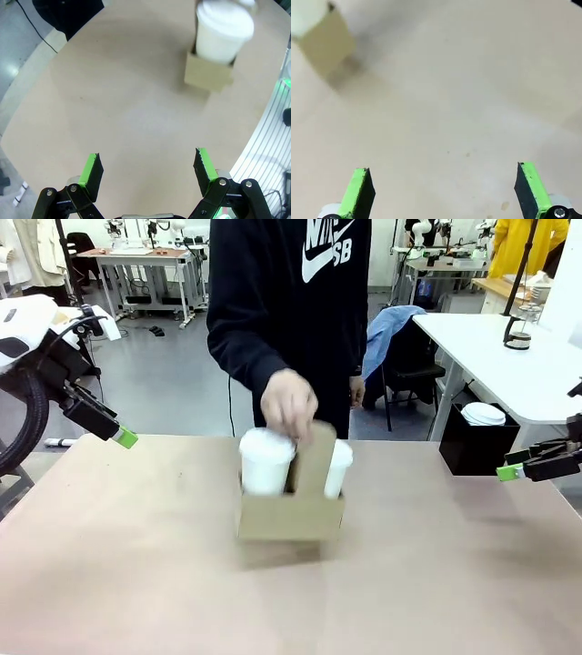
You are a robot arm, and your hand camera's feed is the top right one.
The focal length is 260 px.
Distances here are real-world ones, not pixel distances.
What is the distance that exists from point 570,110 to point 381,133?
0.878 ft

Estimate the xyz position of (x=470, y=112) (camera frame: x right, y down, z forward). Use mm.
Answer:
(47, 4, 348)

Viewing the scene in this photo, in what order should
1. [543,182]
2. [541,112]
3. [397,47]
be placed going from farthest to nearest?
[397,47] → [541,112] → [543,182]

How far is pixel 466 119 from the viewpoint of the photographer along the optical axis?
0.345 m

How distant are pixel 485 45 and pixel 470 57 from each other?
3.3 centimetres

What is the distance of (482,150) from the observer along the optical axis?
1.052ft

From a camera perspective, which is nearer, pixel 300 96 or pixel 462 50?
pixel 462 50

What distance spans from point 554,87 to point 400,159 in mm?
232

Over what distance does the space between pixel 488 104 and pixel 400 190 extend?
0.164m

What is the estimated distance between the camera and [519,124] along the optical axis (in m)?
0.320

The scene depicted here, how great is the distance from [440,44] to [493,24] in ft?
0.302

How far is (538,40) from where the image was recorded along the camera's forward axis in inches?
14.39

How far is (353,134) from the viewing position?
39.0 cm

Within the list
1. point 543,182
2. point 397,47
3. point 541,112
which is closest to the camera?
point 543,182

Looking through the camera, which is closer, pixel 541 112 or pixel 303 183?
pixel 541 112

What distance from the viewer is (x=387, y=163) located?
35.2 cm

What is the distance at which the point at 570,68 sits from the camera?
1.086ft

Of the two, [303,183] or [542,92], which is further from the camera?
[303,183]

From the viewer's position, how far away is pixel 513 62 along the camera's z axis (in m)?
0.362

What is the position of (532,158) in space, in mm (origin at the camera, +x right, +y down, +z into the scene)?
(116, 60, 298)

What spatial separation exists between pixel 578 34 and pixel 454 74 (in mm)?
208

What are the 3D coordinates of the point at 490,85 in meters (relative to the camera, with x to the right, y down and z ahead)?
(0.076, -0.033, 0.357)

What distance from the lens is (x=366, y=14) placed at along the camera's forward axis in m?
0.515
